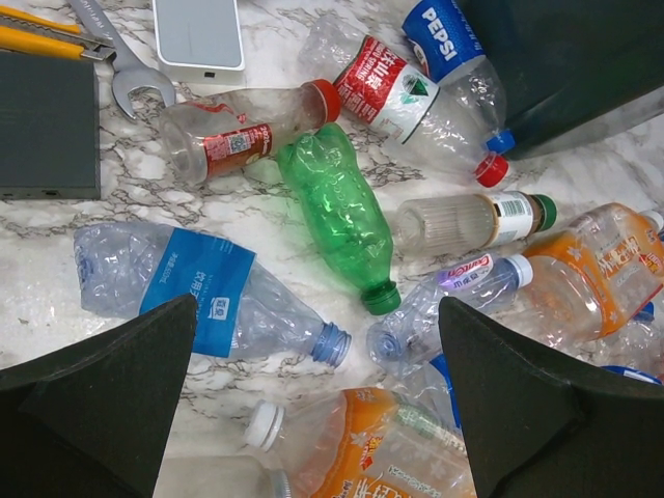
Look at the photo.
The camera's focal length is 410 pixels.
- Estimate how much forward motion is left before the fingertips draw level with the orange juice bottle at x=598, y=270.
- ~15.2 centimeters
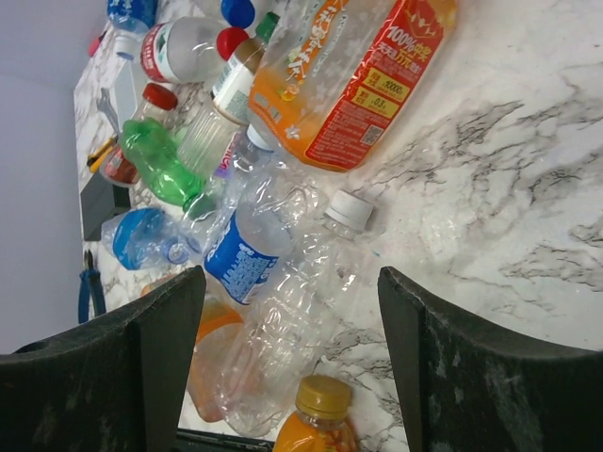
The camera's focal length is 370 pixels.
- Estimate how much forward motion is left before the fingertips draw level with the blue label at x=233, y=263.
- ~10.9 centimeters
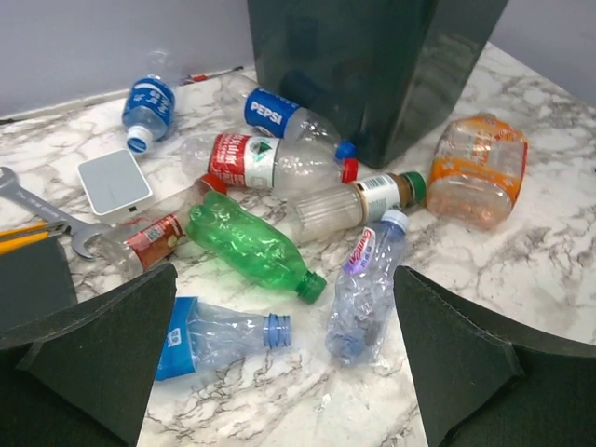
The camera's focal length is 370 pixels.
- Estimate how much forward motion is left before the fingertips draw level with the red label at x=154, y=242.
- ~14.5 centimeters
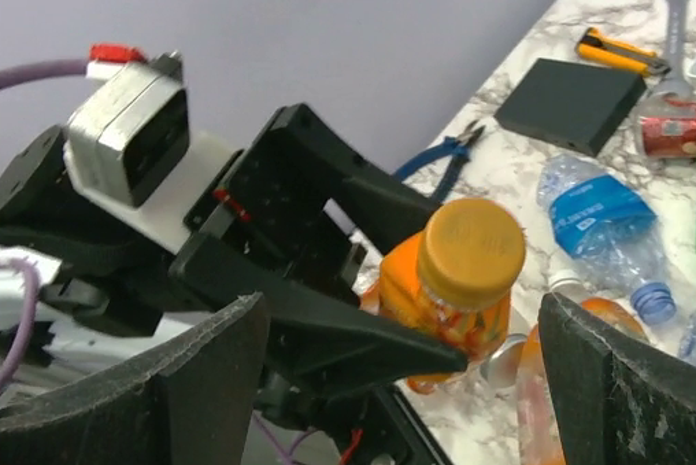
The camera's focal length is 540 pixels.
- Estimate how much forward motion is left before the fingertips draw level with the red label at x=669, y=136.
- ~29.6 centimeters
